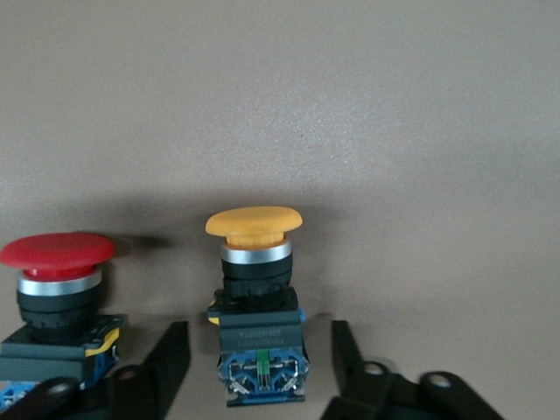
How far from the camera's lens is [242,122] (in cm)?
15.9

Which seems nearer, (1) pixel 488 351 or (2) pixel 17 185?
(2) pixel 17 185

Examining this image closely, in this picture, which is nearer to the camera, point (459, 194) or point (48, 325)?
point (48, 325)

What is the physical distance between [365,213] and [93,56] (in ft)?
0.479

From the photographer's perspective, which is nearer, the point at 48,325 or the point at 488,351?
the point at 48,325

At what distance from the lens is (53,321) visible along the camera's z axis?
0.451ft

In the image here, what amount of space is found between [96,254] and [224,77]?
0.097 meters

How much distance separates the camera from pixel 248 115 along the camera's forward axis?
0.159m

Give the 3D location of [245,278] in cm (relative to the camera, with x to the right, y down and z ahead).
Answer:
(-1.6, 2.9, 14.4)

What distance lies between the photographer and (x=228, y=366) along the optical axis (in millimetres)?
142

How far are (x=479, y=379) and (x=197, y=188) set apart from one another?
176mm

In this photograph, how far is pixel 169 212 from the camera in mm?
161

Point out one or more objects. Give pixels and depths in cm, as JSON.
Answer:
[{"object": "yellow button", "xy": [255, 263], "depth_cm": 14.3}, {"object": "red button", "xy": [57, 281], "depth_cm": 13.3}]

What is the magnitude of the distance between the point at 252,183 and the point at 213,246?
3.6 centimetres

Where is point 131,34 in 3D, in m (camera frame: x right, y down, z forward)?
(-0.068, -0.080, 0.152)

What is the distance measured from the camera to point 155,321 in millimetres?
165

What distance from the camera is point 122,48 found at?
15.3cm

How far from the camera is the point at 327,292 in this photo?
0.168 metres
